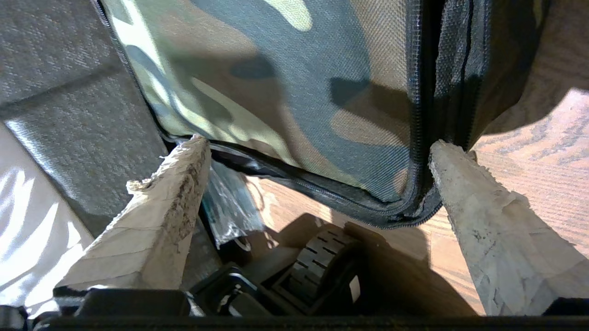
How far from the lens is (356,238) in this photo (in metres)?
0.46

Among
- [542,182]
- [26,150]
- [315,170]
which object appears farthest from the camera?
[26,150]

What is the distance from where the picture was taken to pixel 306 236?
0.62 meters

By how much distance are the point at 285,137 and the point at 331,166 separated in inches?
1.47

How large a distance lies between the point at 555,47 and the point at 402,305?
0.42 metres

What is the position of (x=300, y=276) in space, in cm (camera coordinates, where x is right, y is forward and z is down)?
(0.7, 42.9, 15.8)

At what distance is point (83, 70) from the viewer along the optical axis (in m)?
0.52

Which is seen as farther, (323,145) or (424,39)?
(323,145)

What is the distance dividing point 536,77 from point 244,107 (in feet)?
0.73

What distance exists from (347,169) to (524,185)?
0.20m

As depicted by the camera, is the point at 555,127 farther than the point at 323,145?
Yes

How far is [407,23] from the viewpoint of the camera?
0.351 ft

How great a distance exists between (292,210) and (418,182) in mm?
476

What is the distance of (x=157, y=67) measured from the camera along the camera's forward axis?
257 mm

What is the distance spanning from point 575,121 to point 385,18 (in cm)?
20.8

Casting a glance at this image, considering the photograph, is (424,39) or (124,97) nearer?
(424,39)

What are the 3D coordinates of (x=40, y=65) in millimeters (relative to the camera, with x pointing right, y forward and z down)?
(-412, 477, -164)

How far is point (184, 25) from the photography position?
7.96 inches

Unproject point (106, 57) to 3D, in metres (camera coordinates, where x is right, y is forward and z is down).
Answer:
(-0.344, 0.537, -0.199)

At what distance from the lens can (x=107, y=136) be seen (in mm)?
595

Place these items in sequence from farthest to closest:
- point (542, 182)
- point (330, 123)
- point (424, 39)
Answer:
1. point (542, 182)
2. point (330, 123)
3. point (424, 39)

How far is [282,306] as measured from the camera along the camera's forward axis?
0.40m

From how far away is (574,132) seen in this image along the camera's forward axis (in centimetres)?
22.5
